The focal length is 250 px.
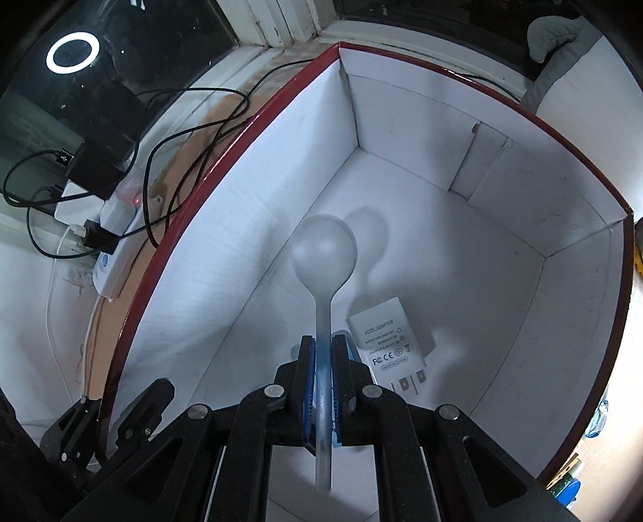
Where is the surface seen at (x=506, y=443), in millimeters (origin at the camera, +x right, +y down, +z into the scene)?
(145, 129, 122)

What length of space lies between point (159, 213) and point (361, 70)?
0.241 m

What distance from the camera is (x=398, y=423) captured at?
2.44 inches

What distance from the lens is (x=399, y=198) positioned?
0.172 metres

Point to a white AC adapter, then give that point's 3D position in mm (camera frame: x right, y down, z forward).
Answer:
(385, 341), at (36, 36, 137)

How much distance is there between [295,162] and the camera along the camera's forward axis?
0.440ft

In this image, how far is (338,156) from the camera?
0.559ft

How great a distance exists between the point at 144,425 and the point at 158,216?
0.692 feet

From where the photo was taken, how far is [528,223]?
0.412 ft

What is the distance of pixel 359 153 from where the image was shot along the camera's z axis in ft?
0.603

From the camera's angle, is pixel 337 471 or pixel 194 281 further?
pixel 337 471

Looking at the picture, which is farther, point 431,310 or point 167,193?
point 167,193

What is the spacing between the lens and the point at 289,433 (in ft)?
0.210

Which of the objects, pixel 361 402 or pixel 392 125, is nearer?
pixel 361 402

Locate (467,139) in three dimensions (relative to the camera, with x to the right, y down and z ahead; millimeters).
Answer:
(82, -79, 107)

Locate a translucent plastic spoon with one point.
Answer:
(323,257)

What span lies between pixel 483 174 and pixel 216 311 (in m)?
0.192

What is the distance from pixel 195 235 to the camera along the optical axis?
0.100 metres

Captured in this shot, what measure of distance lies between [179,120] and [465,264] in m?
0.357
